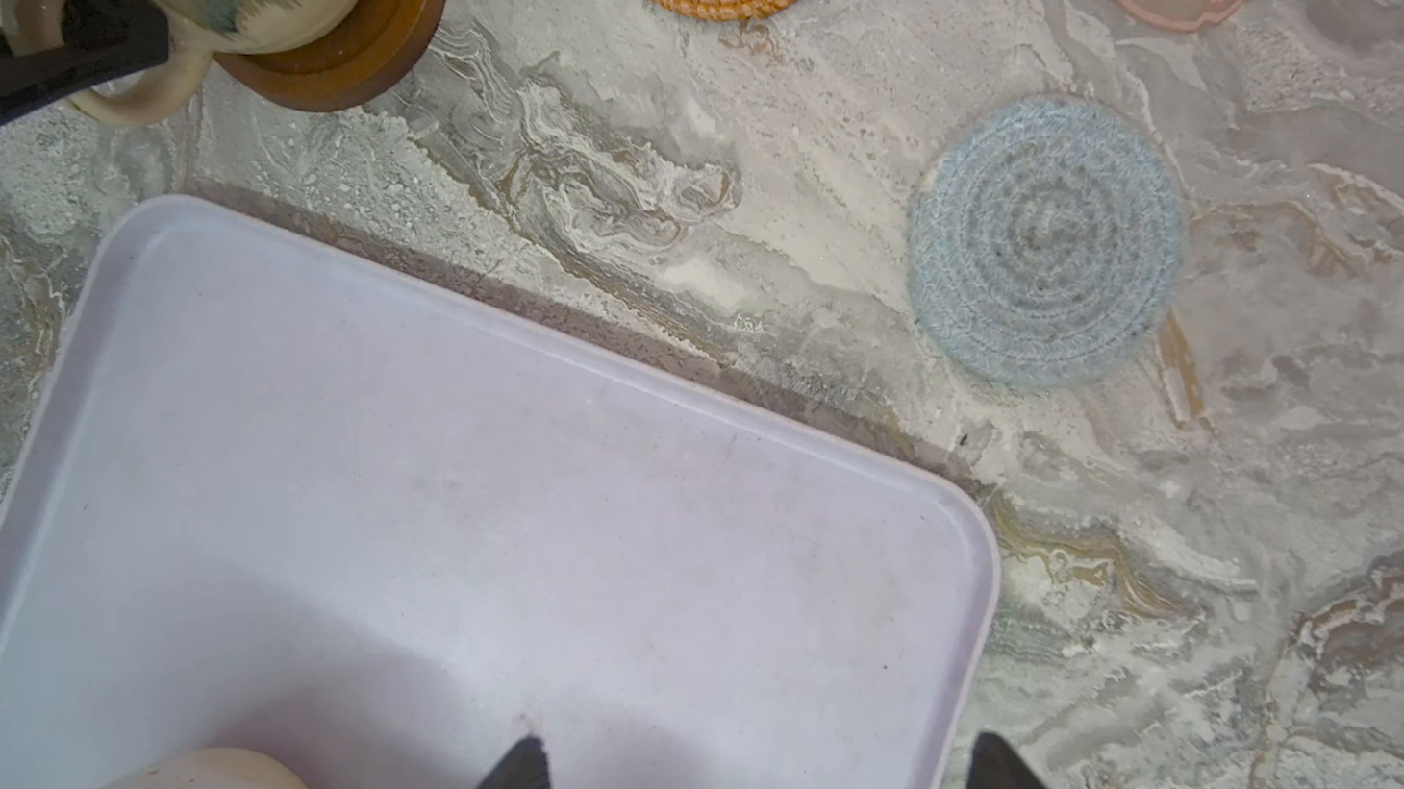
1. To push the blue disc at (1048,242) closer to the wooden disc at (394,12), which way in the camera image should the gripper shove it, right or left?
left
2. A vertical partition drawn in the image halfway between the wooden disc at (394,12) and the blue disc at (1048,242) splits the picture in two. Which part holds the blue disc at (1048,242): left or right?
right
